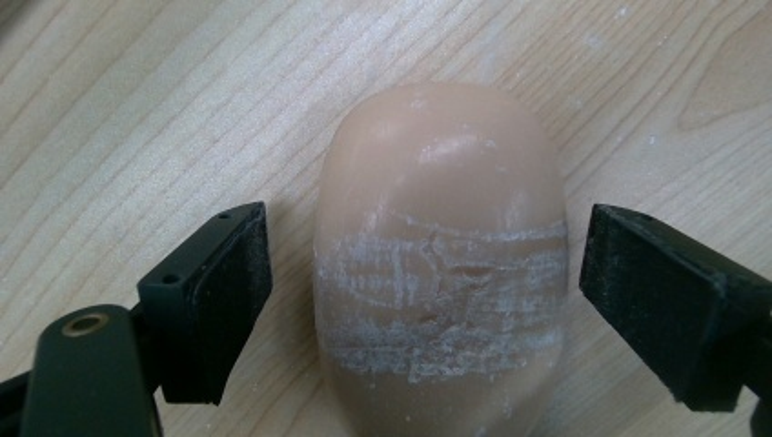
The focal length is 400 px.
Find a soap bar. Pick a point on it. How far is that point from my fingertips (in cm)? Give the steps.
Where the fingertips would meet: pixel (421, 225), depth ≈ 11.2 cm
Soap bar: pixel (441, 259), depth ≈ 7.2 cm
Ahead = object depth - fingertip depth = 7.2 - 11.2 = -4.0 cm
Right of the fingertips ≈ 0.0 cm
Down from the fingertips ≈ 0.5 cm
Total distance = √(ahead² + right² + down²) = √((-4.0)² + 0.0² + 0.5²) = 4.0 cm
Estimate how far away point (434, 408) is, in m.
0.077
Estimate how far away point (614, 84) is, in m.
0.101
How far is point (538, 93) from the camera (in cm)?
10.1
